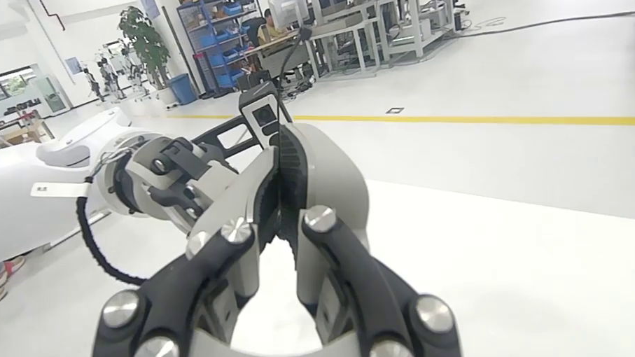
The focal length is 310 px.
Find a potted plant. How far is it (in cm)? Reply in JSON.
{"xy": [136, 28], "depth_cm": 501.7}
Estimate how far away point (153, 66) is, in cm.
521.8
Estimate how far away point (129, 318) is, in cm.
6.7
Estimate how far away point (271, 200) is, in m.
0.11
